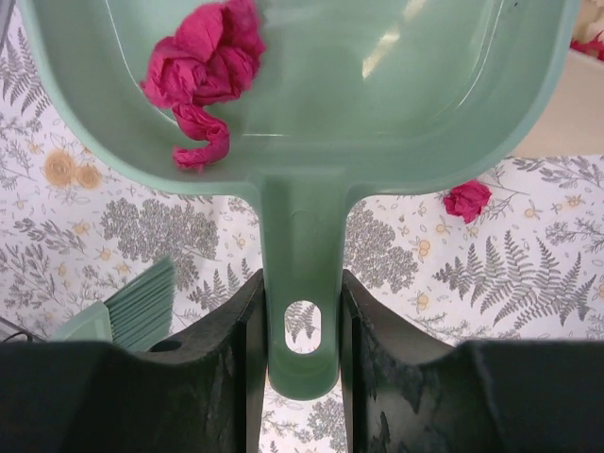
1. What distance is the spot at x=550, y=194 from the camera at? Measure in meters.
About 0.367m from the camera.
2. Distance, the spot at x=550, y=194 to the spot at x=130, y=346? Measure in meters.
0.422m or so.
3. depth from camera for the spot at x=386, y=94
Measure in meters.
It's roughly 0.125m from the lens.
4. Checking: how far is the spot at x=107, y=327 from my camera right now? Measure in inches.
Approximately 10.4in.
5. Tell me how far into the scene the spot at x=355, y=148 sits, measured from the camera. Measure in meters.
Roughly 0.125m from the viewpoint.
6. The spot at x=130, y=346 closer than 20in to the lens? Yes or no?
Yes
